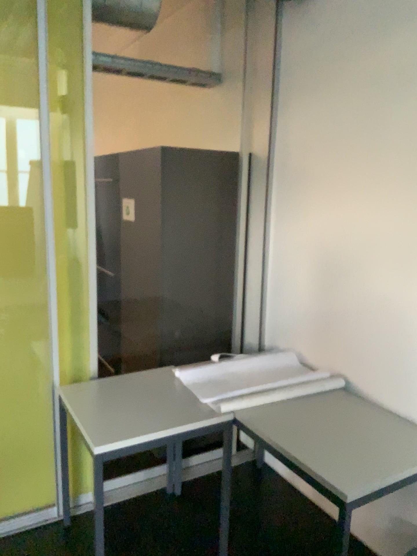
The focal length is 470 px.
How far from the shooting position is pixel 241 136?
8.70 ft

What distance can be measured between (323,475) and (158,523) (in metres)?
1.14

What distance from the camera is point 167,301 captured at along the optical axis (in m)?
2.74

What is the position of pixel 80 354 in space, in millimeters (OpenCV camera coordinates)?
(-637, 411, 2332)

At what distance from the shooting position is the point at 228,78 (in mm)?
2992

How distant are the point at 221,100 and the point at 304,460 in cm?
234

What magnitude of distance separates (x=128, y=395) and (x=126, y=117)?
338cm

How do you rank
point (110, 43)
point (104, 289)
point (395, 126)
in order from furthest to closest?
point (110, 43), point (104, 289), point (395, 126)

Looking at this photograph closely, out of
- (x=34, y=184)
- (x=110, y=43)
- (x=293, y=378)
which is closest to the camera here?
(x=34, y=184)

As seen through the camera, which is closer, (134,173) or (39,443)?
(39,443)

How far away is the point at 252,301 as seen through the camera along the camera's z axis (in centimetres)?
295

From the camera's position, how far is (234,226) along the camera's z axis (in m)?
2.82

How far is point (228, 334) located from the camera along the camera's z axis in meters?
3.00

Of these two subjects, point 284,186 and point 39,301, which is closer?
point 39,301

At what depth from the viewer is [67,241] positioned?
2.20 m

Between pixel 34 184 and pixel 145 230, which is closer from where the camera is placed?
pixel 34 184

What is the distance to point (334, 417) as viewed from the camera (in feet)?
6.41

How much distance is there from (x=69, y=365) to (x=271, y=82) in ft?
6.23

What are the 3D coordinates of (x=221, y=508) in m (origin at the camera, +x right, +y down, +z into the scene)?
(0.07, 1.19, 2.36)

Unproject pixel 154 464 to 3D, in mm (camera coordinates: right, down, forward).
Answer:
(-328, 1185, 2865)

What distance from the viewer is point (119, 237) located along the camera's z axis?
3225 millimetres

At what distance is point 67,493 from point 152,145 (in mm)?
2828

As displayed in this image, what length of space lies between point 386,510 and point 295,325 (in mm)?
966
